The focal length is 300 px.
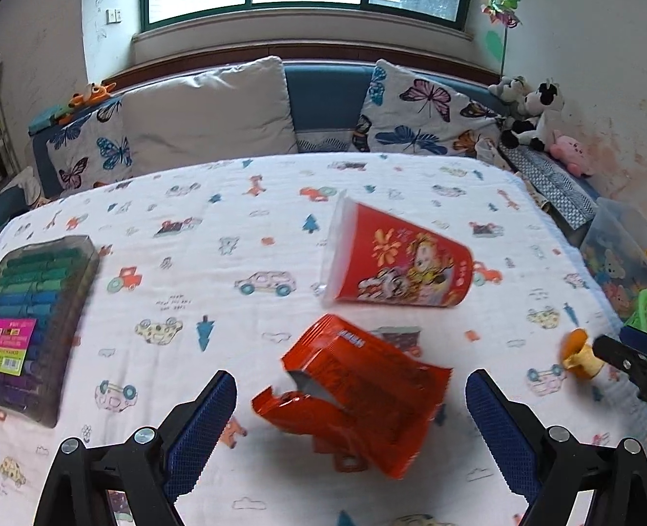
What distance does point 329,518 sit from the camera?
0.444 feet

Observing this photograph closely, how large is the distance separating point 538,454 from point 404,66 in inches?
61.51

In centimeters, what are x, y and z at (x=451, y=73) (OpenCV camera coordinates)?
(62.6, -99.3, 122.3)

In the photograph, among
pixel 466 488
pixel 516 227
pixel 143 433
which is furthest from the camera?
pixel 516 227

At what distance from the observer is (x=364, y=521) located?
0.13m

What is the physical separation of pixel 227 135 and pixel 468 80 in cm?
115.7

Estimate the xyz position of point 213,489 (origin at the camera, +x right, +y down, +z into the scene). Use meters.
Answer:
(-0.076, 0.143, 0.145)

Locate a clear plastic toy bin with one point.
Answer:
(638,261)

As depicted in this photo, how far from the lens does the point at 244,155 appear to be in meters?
0.93

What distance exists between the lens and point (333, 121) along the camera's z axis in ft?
3.46

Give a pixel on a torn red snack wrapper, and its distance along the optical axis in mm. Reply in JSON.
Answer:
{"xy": [355, 400], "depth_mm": 172}

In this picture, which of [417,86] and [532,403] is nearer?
[532,403]

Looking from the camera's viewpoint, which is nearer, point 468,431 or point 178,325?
point 468,431

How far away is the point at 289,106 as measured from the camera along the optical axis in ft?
3.29

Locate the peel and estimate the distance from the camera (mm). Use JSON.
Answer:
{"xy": [577, 354], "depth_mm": 190}

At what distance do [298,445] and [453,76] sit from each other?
64.15 inches

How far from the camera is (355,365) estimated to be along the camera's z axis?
188 millimetres

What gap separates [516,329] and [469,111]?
3.537 ft

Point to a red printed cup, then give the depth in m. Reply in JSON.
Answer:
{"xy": [399, 261], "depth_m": 0.207}

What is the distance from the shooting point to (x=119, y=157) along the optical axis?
867 mm

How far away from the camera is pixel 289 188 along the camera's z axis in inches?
14.99
